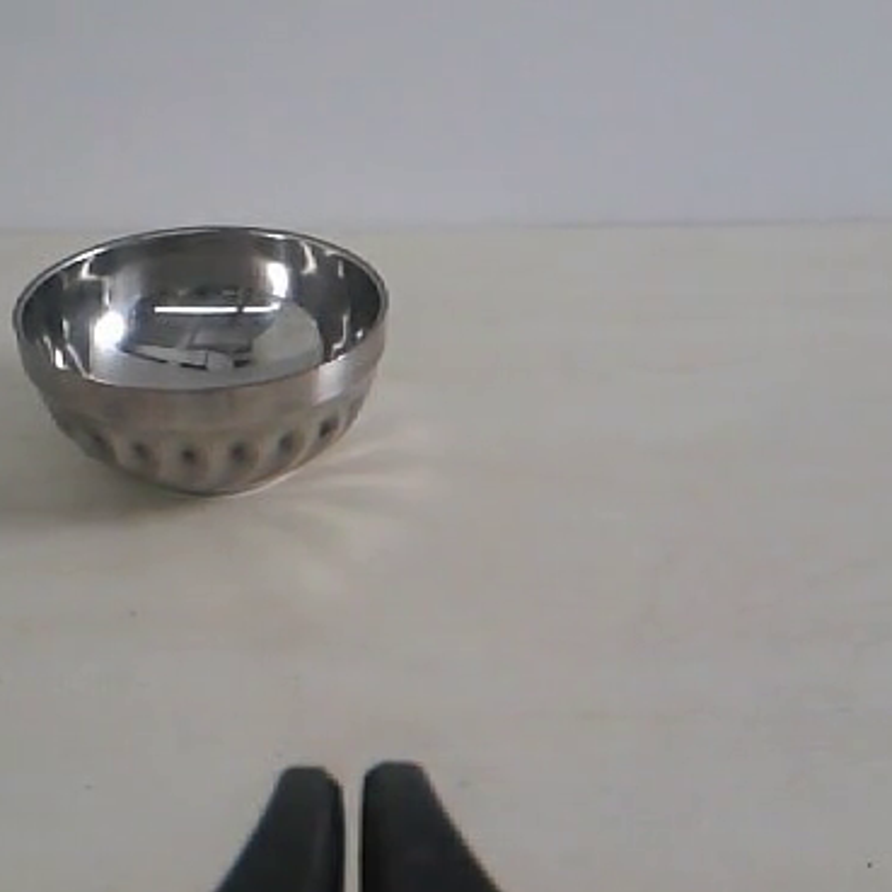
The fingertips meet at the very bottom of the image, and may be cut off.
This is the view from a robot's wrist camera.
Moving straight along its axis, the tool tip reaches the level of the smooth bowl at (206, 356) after 35.8 centimeters.
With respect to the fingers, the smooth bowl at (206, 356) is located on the left.
